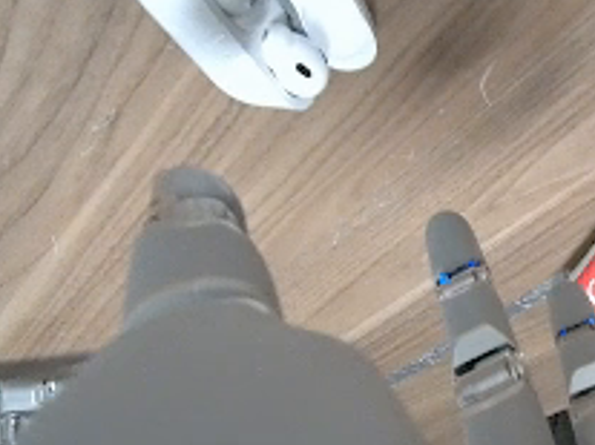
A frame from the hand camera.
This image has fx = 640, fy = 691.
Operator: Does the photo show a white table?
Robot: no
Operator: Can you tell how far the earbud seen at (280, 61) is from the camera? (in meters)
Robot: It's 0.207 m away.
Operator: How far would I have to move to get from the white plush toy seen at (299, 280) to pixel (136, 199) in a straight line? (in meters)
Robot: I can't tell, because I don't see any white plush toy.
